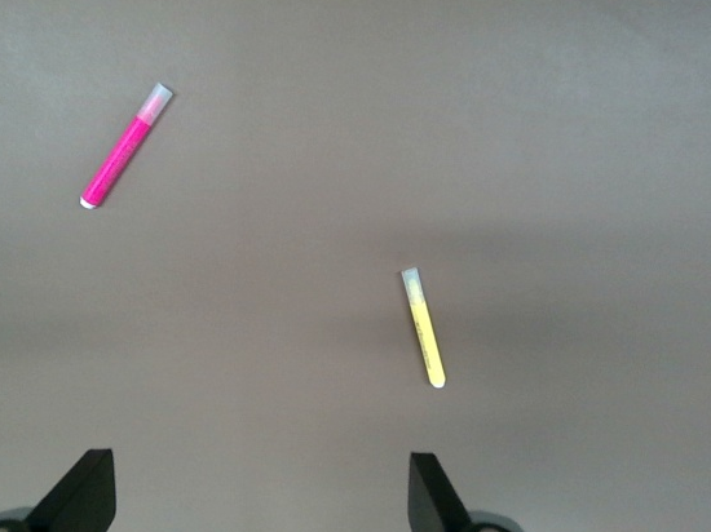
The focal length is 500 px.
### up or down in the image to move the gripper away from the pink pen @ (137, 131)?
down

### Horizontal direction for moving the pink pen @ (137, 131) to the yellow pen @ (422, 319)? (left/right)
right

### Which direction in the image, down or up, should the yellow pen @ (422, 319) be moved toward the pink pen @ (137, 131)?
up

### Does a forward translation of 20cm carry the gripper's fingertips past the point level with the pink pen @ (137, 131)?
nope

